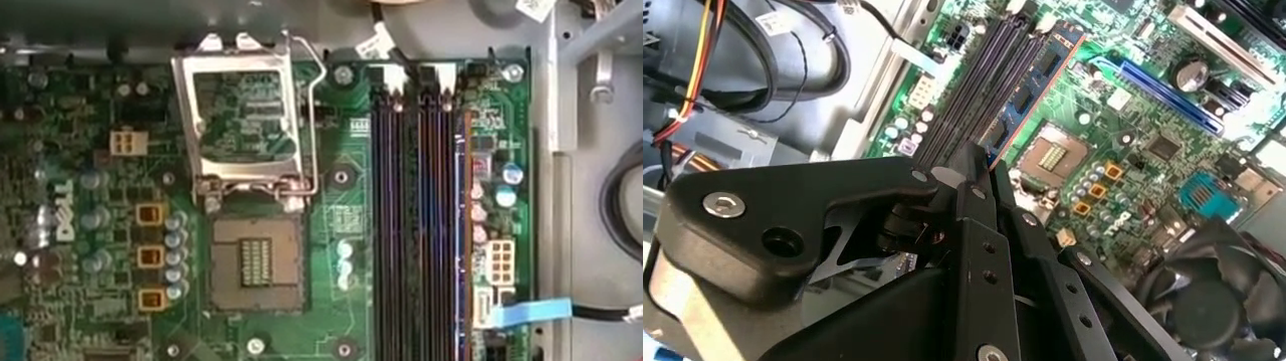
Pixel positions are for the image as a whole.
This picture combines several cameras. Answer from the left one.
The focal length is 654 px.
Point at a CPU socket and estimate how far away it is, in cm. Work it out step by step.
Position in the image: (246, 261)
Opposite edges: (211, 263), (304, 263)
Apparent size = 304 − 211 = 93 px
Actual size ≈ 4.0 cm
Depth = focal length × actual size / apparent size = 654 × 4.0 / 93 = 28.1 cm
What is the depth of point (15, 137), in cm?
28.1
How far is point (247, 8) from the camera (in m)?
0.22
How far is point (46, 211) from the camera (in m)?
0.28
